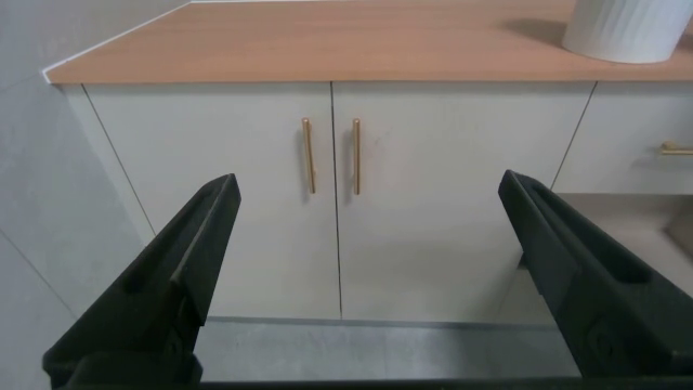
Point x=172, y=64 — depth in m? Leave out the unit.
0.572
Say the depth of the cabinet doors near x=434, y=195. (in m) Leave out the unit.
0.687
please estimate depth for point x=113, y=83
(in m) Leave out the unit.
0.558
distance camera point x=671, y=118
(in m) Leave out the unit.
0.570
